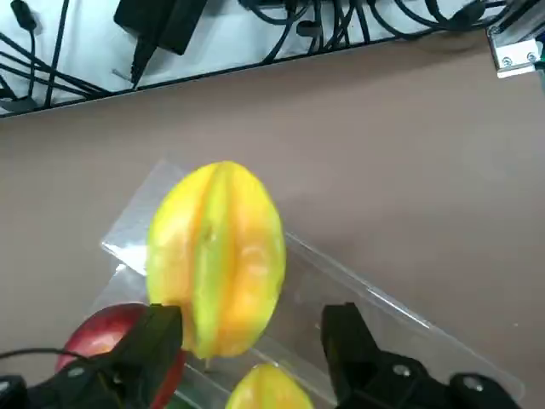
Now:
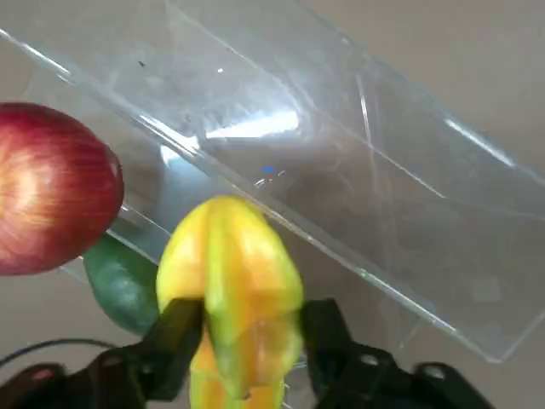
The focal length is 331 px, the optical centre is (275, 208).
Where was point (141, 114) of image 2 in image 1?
hidden
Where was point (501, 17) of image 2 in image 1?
[440, 200]
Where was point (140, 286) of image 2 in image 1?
out of view
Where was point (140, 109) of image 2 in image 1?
hidden
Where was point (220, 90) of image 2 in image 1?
hidden
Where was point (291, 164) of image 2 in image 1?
[297, 309]
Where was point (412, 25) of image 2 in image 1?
[380, 205]
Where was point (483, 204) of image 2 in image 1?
[450, 336]
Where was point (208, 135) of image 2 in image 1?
hidden
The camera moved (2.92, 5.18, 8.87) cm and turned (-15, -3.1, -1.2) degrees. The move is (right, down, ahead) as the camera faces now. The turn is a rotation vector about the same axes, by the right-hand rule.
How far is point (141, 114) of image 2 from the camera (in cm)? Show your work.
In image 1: hidden, so can't triangulate
Depth ~ 28.3 cm
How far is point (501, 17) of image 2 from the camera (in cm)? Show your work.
In image 1: (440, 200)
Lens distortion: small
Corrected for the turn = (440, 200) rotated by (15, 3.1, 1.2) degrees = (472, 113)
Shift in y = 113 - 17 = 96 px
Pixels from centre = 113 - 208 = -95 px
Depth = (focal length * move down - pixels from centre * move ahead) / shift = (331 * 5.18 - (-95) * 8.87) / 96 = (1714.58 - (-842.65)) / 96 = 2557.23 / 96 = 26.6 cm
